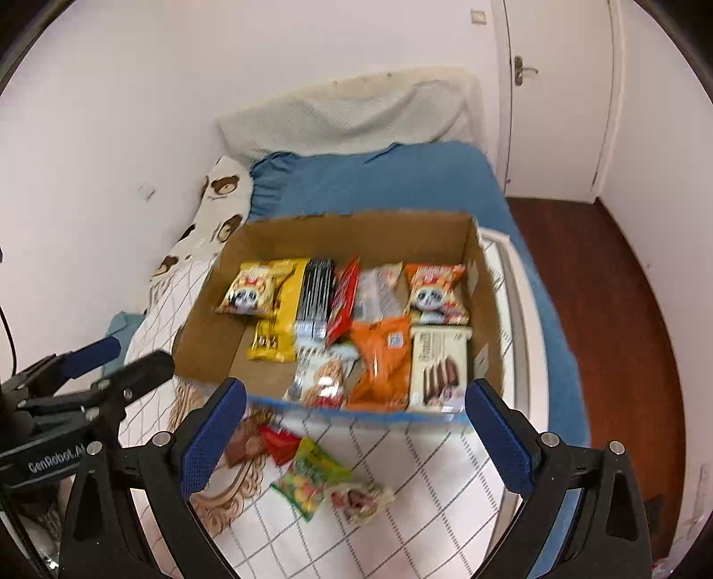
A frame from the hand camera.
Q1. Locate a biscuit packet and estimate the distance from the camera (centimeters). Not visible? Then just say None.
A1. (325,379), 32 centimeters

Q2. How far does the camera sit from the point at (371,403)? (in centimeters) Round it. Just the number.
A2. 30

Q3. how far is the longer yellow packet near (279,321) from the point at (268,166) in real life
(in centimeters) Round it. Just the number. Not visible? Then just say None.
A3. 149

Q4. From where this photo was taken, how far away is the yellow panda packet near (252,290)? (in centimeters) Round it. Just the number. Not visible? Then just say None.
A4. 35

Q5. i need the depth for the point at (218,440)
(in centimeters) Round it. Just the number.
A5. 7

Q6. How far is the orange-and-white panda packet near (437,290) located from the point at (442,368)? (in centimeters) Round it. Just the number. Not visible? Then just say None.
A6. 11

